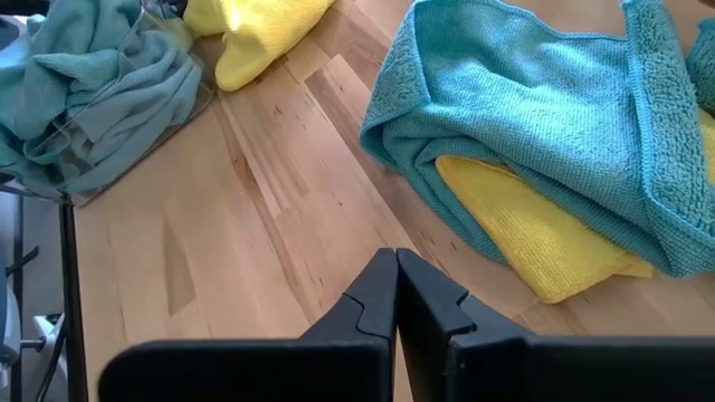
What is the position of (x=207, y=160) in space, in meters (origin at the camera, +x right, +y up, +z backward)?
(-0.162, 0.043, -0.371)

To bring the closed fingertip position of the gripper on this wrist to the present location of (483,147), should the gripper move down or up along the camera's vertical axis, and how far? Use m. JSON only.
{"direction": "up", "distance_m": 0.051}

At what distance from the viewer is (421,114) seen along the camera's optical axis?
23.2 cm

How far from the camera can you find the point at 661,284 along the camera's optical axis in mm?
196

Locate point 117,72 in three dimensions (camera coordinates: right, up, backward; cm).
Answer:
(-23.4, 12.3, -33.9)

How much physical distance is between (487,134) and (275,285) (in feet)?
0.633

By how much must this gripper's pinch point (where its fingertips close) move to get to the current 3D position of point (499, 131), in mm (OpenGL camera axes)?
(65, 58, -94)

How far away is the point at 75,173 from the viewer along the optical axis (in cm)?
38.6

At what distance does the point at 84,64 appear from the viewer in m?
0.321

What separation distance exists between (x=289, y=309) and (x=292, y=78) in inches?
8.93

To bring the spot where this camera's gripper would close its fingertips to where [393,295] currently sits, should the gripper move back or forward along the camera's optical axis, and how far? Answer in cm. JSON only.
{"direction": "back", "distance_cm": 3.2}

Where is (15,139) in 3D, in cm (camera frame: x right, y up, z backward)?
(-34.0, 6.1, -34.9)

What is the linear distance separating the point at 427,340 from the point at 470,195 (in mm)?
172

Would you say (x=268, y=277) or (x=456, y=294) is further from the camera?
(x=268, y=277)

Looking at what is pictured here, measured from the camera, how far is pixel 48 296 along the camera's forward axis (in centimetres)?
171.2

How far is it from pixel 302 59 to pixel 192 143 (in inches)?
5.84

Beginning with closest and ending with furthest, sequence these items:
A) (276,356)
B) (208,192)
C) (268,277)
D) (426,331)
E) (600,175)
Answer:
(276,356) < (426,331) < (600,175) < (268,277) < (208,192)

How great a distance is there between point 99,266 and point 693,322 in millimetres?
485

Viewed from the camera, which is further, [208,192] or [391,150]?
[208,192]

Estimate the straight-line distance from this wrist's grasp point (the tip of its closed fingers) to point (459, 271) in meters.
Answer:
0.142

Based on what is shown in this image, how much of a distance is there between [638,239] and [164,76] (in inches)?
16.38

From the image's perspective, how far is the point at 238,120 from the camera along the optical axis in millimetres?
375

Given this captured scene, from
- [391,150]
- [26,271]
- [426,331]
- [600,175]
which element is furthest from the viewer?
[26,271]

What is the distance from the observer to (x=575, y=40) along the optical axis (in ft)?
0.812

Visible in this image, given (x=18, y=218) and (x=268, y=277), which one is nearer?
(x=268, y=277)

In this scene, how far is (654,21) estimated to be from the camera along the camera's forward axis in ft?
0.682

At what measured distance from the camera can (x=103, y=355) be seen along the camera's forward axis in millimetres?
330
